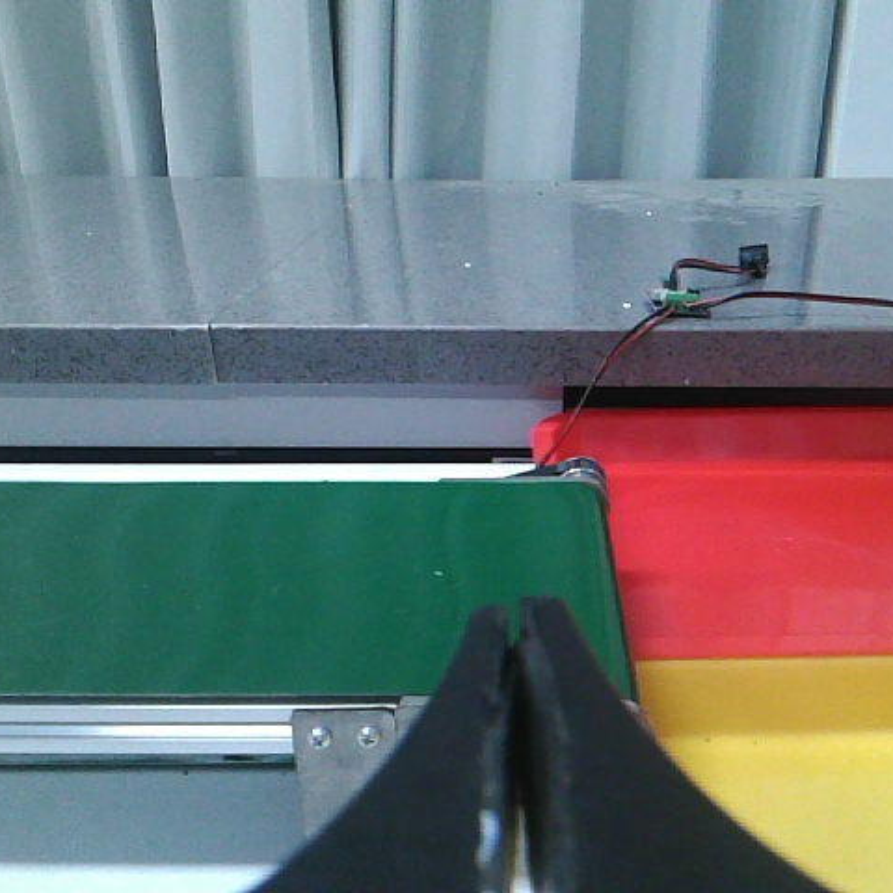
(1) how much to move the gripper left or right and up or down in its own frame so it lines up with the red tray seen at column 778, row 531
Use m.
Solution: 0.145 meters right / 0.166 meters down.
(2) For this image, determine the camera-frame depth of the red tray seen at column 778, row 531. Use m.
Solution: 0.516 meters.
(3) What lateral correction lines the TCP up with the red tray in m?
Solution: 0.145 meters right.
